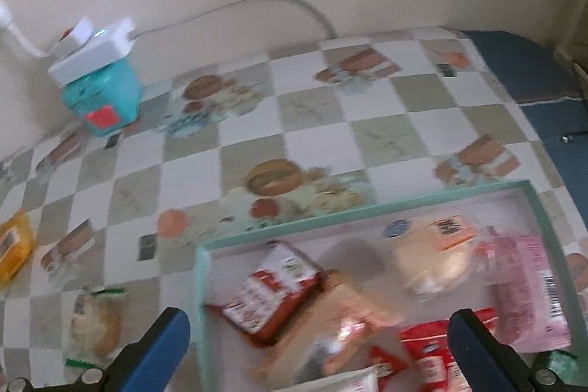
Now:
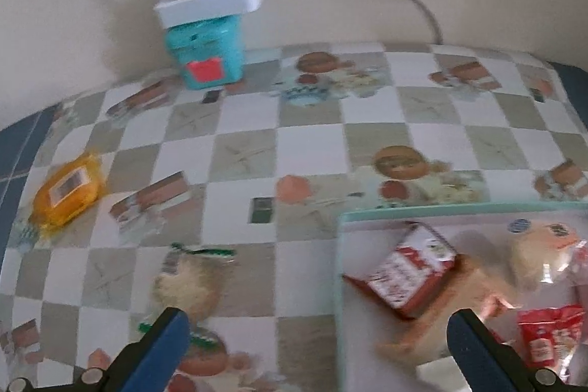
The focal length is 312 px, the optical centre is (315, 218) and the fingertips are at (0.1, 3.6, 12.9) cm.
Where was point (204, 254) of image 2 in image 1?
[103, 294]
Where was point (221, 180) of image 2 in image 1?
[117, 223]
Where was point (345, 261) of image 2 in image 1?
[211, 289]
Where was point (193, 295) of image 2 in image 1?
[96, 332]
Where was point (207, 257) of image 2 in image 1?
[105, 297]
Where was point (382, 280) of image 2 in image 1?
[237, 307]
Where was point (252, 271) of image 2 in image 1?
[143, 305]
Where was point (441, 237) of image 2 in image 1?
[302, 254]
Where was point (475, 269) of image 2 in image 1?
[339, 285]
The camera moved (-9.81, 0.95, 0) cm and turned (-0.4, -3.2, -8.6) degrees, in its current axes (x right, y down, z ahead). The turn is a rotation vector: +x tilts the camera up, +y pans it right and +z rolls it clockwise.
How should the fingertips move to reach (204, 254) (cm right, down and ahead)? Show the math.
Match in image 1: (103, 294)
Lens distortion: too large to triangulate
Depth by eye ≈ 24.2 cm
Right of the camera ≈ -9.1 cm
Down from the camera ≈ 2.9 cm
From the fingertips = (right, down, depth) − fingertips = (-9.1, 2.9, 24.2) − (0.1, 3.6, 12.9) = (-9.2, -0.7, 11.3) cm
Is that point where the fingertips would close? no
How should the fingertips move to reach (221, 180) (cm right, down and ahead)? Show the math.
Match in image 1: (117, 223)
Lens distortion: too large to triangulate
Depth by eye ≈ 28.5 cm
Right of the camera ≈ -8.9 cm
Down from the camera ≈ -3.6 cm
From the fingertips = (right, down, depth) − fingertips = (-8.9, -3.6, 28.5) − (0.1, 3.6, 12.9) = (-9.0, -7.2, 15.6) cm
Is that point where the fingertips would close? no
